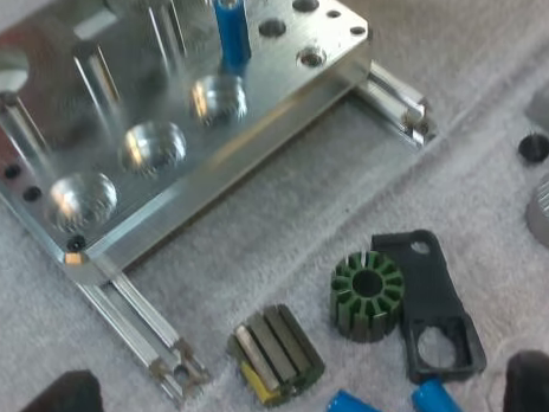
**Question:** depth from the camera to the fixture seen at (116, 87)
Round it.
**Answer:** 18 inches

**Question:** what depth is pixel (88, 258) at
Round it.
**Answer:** 16 inches

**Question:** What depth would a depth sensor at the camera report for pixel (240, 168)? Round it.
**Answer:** 18 inches

